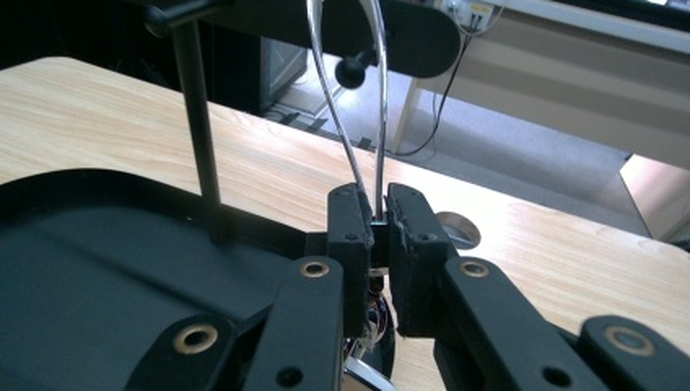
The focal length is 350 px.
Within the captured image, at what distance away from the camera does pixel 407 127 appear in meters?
1.618

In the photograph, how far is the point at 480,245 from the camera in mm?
317

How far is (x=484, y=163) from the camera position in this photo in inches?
68.03

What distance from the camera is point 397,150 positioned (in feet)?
5.421

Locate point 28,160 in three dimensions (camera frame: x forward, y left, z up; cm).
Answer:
(31.5, 28.3, 3.2)

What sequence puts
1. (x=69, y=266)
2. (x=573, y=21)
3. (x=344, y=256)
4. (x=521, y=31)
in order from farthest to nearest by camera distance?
(x=521, y=31), (x=573, y=21), (x=69, y=266), (x=344, y=256)

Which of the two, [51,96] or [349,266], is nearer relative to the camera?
[349,266]

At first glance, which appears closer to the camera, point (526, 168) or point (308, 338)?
point (308, 338)

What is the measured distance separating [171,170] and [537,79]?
1282mm

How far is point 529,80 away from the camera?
123.8 cm

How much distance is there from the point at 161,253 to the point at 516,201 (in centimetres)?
34.1

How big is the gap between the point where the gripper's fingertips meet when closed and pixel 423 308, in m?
0.037

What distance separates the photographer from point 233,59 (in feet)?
4.589

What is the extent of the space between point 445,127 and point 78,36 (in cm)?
164.1

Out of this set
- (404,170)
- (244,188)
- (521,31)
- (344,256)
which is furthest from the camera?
(521,31)

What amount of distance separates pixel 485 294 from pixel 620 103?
4.852ft

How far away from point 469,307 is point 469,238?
0.909ft

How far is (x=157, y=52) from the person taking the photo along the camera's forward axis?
136.9 centimetres

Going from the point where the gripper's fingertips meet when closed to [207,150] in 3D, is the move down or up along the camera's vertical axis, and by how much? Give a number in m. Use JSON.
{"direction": "up", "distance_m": 0.036}

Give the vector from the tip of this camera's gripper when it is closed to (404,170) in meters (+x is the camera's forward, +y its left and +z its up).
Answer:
(0.274, -0.057, 0.037)

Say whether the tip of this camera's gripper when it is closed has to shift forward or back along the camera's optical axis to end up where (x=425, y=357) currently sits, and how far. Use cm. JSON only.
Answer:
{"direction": "forward", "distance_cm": 11.7}

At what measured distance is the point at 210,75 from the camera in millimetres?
1424

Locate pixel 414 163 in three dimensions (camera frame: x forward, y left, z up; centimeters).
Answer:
(162.8, -32.5, 15.1)

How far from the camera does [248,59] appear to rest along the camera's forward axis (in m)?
1.395

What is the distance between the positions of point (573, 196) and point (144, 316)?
6.092 feet

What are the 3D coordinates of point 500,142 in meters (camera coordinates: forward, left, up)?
(1.918, -0.854, 0.294)

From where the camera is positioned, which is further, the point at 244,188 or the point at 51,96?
the point at 51,96
